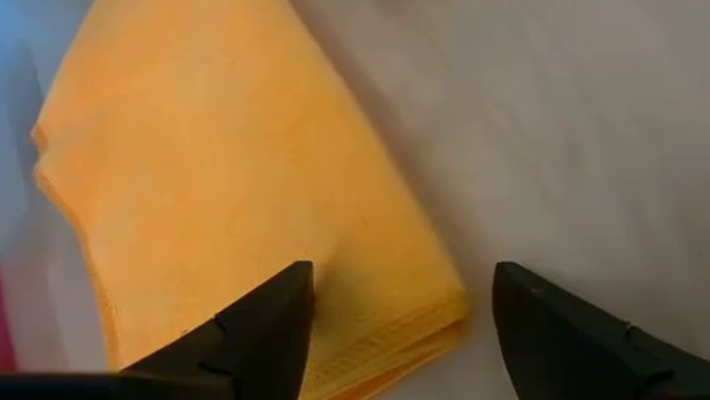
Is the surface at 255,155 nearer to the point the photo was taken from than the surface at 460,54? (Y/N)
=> N.
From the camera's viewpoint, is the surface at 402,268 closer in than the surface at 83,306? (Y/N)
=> Y.
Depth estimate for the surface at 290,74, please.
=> 0.148 meters.
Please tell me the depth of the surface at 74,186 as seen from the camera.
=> 0.209 meters.
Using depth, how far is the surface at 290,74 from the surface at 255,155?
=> 0.028 meters.
